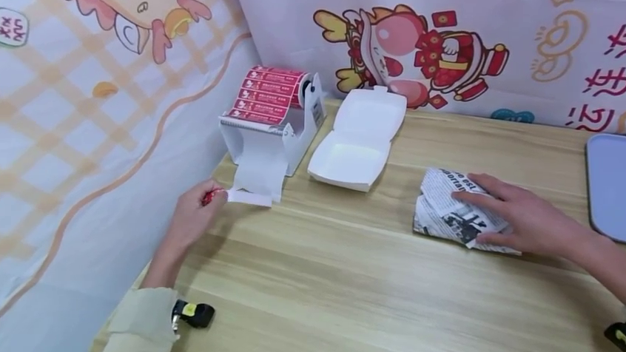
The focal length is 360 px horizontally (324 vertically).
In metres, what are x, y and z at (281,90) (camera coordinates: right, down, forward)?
(-0.055, -0.167, 0.623)

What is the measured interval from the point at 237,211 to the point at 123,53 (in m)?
0.310

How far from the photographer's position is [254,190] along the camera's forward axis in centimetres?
64.4

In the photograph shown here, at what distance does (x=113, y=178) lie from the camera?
0.565 meters

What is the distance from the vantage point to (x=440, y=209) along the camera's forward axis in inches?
20.20

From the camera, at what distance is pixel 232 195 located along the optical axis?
59.2 centimetres

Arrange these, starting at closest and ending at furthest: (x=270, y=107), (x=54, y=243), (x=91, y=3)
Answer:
1. (x=91, y=3)
2. (x=54, y=243)
3. (x=270, y=107)

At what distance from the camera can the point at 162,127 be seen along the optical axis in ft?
2.008

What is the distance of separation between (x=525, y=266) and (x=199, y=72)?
0.623 m

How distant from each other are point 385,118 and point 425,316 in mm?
371

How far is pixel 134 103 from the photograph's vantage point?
55.0 centimetres

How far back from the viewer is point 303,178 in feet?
2.159

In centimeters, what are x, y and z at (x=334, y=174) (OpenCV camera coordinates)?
(3.6, -0.3, 59.9)

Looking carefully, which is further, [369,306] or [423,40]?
[423,40]

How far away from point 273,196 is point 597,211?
19.94 inches

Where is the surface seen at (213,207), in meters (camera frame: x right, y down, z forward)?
(-0.142, 0.049, 0.539)

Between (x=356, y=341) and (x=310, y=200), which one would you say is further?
(x=310, y=200)

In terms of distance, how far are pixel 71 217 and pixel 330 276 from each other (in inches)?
14.72

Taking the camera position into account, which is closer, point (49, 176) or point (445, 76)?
point (49, 176)

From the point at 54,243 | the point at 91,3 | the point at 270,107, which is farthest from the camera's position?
the point at 270,107

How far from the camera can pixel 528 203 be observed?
43.6 centimetres

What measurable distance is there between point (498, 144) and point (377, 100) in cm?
24.6

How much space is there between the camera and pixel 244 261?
1.927 feet
